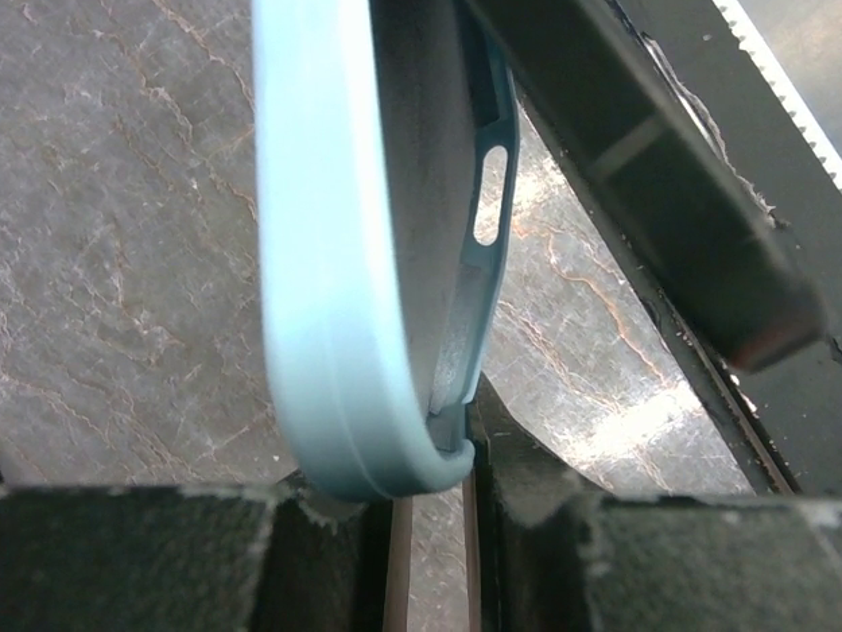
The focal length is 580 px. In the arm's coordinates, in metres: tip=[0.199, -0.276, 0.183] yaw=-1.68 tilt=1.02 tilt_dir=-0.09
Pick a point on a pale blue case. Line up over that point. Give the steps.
Pale blue case: at (380, 271)
Spot straight below the gripper: (440, 382)
Error right in the picture ≈ -0.002 m
Error up in the picture ≈ 0.009 m
Picture right, in the arm's axes = (cos(yaw), sin(yaw)) = (cos(-1.68), sin(-1.68)) = (-0.109, -0.994)
Picture up, in the arm's axes = (-sin(yaw), cos(yaw)) = (0.994, -0.109)
Move = error right * picture right + error up * picture up = -0.002 * (-0.109, -0.994) + 0.009 * (0.994, -0.109) = (0.009, 0.001) m
Goal = tip + move = (0.199, -0.276) + (0.009, 0.001) = (0.208, -0.275) m
Distance to move = sqrt(0.009^2 + 0.001^2) = 0.009 m
Lined up already (within 0.02 m)? 0.009 < 0.02, so yes
